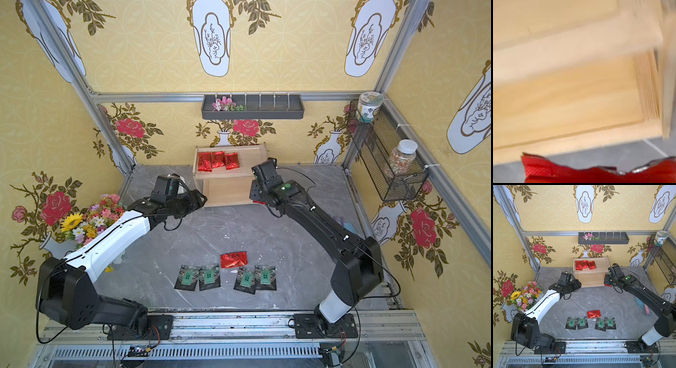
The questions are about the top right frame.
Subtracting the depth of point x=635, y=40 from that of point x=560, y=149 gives 19.2cm.
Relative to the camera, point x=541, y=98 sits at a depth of 36.3cm.
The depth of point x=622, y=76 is 34.0cm.
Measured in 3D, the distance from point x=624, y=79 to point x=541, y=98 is 12.3cm.
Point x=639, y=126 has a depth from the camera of 30.5cm.
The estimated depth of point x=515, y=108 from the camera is 36.9cm.
